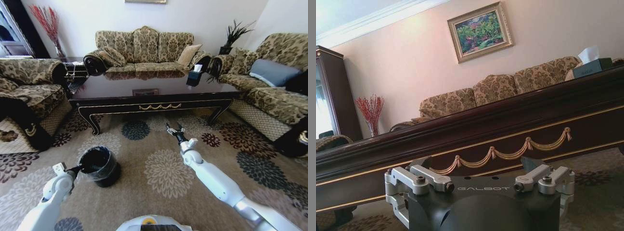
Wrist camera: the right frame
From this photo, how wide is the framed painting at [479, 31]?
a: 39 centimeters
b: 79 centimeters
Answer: b
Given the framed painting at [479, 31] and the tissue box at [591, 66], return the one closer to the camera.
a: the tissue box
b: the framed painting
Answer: a
